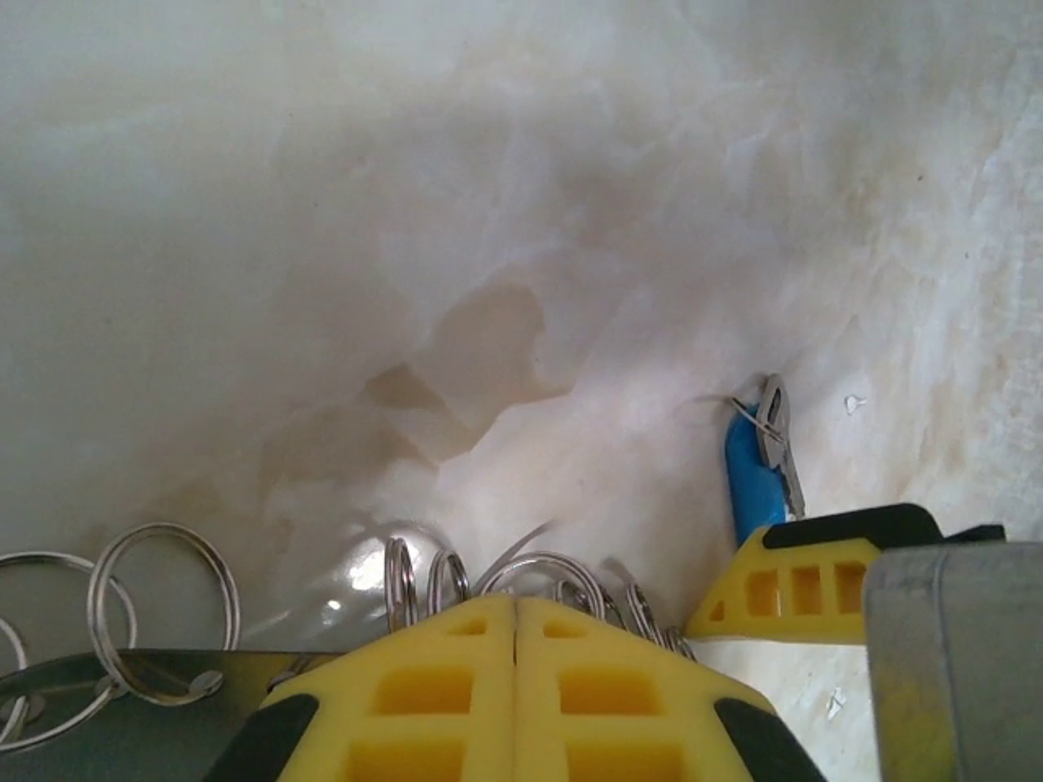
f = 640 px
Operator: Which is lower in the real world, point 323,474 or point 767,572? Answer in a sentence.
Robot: Of point 323,474 and point 767,572, point 323,474 is lower.
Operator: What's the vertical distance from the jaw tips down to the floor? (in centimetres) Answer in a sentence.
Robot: The tool tip's height over the floor is 2.8 centimeters.
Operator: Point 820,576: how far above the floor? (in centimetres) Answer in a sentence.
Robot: Point 820,576 is 3.4 centimeters above the floor.
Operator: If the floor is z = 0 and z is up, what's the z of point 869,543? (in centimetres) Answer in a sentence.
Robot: Relative to the floor, the height of point 869,543 is 4.3 centimeters.
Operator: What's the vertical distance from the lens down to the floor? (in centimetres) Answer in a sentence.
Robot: The camera is 9.6 centimeters above the floor.
